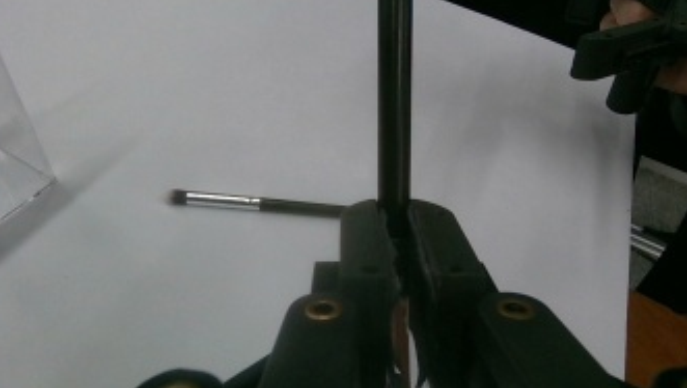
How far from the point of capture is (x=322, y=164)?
0.969 ft

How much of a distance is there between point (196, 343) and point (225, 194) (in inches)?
3.60

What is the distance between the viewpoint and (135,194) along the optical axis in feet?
0.83

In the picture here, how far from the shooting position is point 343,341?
6.2 cm

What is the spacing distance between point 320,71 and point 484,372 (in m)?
0.32

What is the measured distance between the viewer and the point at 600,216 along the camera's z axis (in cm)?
30.9

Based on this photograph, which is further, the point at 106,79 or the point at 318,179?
the point at 106,79

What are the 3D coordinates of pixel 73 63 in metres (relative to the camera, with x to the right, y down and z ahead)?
(-0.187, -0.090, 0.316)

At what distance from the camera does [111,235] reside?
0.766ft

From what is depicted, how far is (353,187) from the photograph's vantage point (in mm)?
287

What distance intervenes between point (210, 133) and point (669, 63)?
0.964 ft

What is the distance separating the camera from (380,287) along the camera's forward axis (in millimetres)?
75

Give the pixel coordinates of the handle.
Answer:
[393, 86]

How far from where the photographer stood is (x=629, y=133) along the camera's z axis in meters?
0.38

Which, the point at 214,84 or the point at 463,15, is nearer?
the point at 214,84

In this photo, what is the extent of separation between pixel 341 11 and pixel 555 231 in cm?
28.1

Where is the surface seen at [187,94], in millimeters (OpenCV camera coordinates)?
(-108, -69, 317)

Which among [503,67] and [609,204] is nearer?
[609,204]
